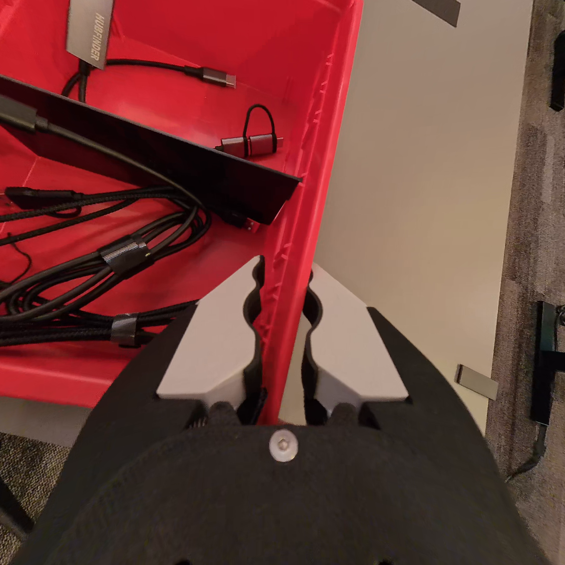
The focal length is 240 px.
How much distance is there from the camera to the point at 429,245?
249 mm

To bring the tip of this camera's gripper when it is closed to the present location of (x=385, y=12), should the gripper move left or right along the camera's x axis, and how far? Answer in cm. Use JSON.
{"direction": "right", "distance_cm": 12.6}

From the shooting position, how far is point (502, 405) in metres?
1.05

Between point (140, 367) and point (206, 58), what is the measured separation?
268mm

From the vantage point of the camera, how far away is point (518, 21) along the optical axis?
0.34 meters

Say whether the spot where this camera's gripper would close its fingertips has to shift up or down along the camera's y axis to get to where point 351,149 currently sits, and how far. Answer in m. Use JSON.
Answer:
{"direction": "up", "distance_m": 0.124}

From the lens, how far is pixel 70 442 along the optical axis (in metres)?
0.16

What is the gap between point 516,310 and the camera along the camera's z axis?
3.755ft

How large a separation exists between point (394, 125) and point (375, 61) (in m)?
0.08

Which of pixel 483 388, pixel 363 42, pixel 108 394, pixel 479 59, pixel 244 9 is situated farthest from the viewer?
pixel 479 59

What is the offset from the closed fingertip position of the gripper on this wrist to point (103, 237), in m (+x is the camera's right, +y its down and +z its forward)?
(-0.136, -0.020, 0.027)

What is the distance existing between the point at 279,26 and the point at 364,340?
0.24 meters

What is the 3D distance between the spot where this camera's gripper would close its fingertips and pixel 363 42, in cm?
30.5

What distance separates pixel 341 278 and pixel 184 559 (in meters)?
0.20

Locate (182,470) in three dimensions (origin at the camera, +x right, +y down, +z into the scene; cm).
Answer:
(-1.9, 3.6, 4.6)

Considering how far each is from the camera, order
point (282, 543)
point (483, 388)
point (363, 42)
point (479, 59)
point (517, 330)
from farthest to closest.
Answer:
1. point (517, 330)
2. point (479, 59)
3. point (363, 42)
4. point (483, 388)
5. point (282, 543)

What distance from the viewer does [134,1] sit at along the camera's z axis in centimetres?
18.5

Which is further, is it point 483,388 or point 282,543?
point 483,388

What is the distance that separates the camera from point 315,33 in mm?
181

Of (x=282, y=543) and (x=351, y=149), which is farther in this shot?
(x=351, y=149)

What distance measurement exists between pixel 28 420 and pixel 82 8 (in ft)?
0.87

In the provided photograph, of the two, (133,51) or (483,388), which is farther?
(483,388)

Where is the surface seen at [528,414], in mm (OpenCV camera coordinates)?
(1111, 598, 1071)

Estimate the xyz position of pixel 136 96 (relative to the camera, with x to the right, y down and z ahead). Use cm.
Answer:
(-12.5, -15.9, 20.2)

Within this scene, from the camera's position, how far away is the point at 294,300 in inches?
4.22

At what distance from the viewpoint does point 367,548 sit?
0.123 feet

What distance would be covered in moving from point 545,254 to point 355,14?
1730 mm
